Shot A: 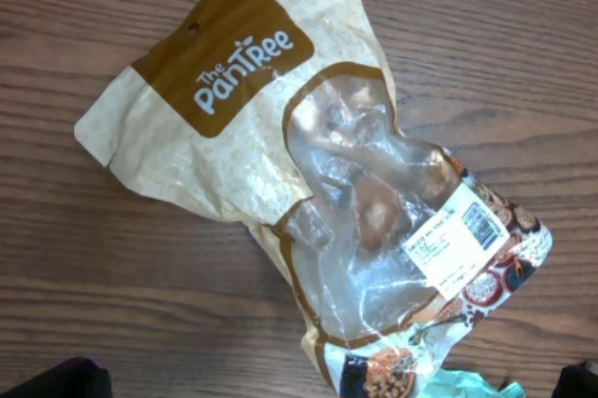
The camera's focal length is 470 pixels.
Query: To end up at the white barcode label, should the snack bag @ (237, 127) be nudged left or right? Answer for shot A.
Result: Right
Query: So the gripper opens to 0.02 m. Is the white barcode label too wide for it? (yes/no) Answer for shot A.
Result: Yes
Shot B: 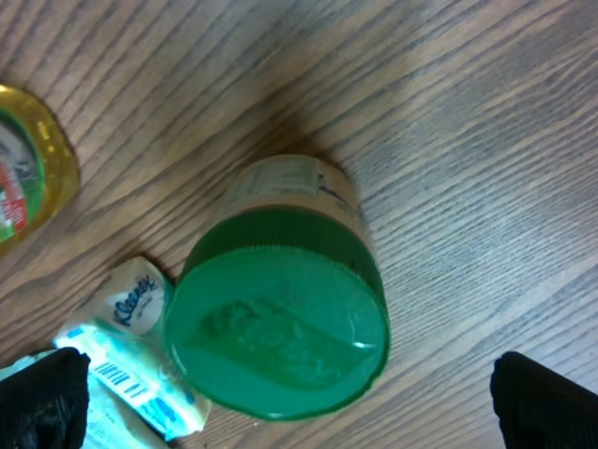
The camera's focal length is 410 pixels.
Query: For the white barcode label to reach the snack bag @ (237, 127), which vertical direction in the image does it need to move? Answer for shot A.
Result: Up
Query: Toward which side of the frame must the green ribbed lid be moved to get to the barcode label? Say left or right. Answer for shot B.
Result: Left
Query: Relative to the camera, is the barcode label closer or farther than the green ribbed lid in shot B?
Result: Farther
